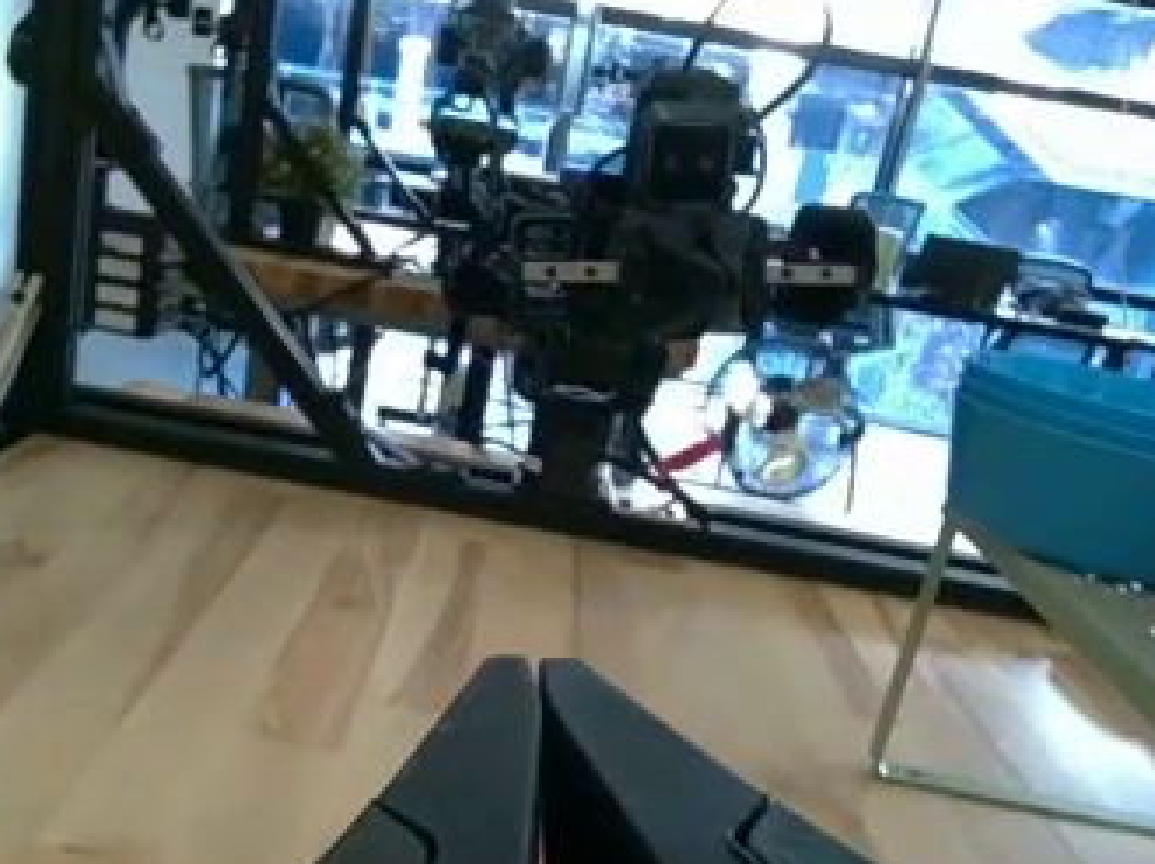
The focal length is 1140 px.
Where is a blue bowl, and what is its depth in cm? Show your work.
Pixel: (1114, 512)
Opposite edges: (1095, 575), (1124, 449)
Size in pixels = sqrt((1124 - 1095)**2 + (575 - 449)**2) = 129 px
True size ~ 4.5 cm
Depth = focal length * true size / size in pixels = 1140 * 4.5 / 129 = 39.8 cm
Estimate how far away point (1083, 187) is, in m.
4.42
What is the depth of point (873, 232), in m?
0.59
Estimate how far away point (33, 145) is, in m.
0.72
